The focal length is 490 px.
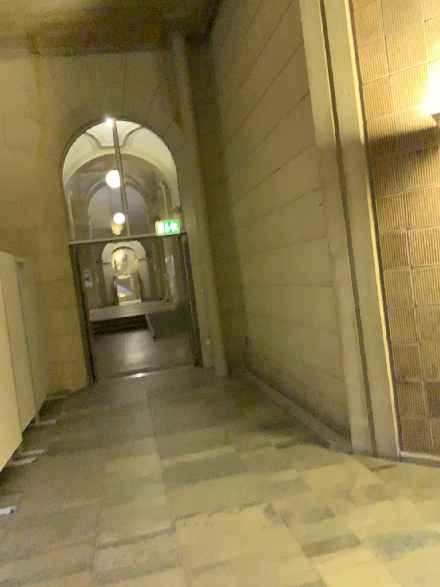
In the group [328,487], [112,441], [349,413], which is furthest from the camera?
[112,441]

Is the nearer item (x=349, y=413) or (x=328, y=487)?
(x=328, y=487)

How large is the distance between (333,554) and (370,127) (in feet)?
8.52

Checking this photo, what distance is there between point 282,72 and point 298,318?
2.35 metres

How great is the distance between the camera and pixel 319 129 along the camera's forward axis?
350 centimetres

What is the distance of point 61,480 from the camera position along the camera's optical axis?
380cm

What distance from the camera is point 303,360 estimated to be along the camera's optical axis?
4881 mm

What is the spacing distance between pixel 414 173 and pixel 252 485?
230 centimetres

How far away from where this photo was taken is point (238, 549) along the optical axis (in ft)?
8.46

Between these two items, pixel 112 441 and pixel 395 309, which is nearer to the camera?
pixel 395 309

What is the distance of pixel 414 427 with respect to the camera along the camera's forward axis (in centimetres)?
336

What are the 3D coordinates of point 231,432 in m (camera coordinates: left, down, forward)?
(-0.11, 1.27, 4.52)

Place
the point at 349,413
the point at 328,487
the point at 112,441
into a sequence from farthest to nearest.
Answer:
the point at 112,441 → the point at 349,413 → the point at 328,487

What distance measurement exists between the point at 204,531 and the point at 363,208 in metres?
2.28

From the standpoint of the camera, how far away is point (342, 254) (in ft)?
11.5

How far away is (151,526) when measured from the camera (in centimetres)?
294

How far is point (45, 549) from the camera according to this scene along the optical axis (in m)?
2.79

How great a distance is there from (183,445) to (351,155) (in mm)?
2735

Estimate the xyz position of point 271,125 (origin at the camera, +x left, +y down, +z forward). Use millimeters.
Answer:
(-515, -1695, 4944)

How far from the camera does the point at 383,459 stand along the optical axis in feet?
11.4

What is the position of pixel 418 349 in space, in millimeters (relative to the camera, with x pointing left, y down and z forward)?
(-1313, 366, 3263)

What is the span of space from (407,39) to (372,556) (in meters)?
2.99
